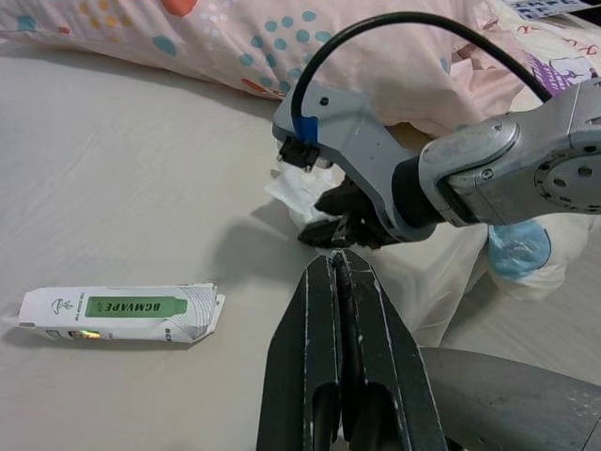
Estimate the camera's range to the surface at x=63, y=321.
268 millimetres
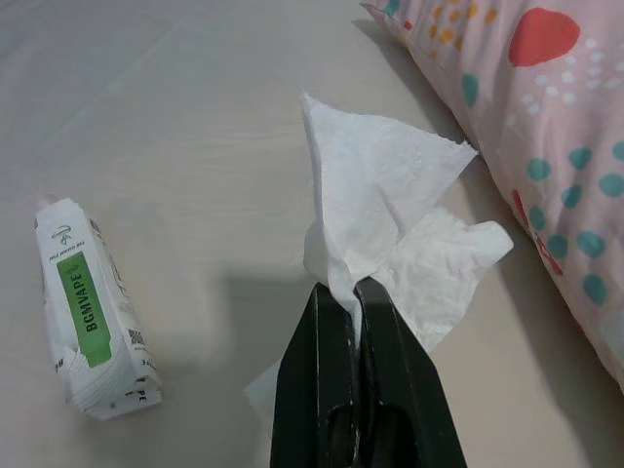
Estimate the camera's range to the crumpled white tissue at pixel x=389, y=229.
108 millimetres
